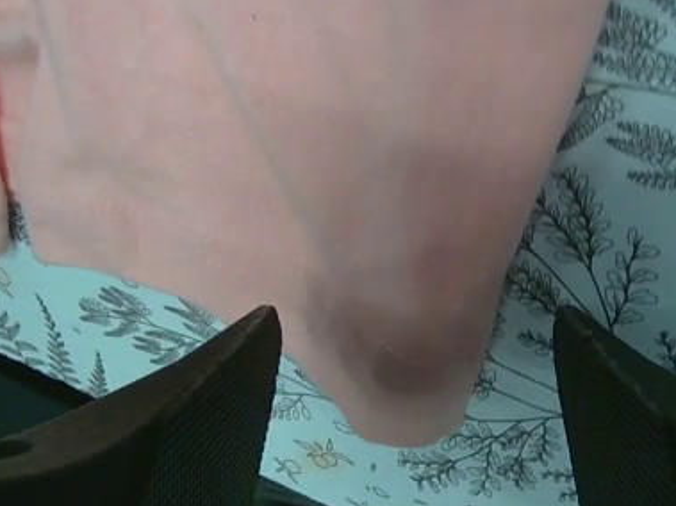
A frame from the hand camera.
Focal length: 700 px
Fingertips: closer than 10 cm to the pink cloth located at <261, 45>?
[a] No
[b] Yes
b
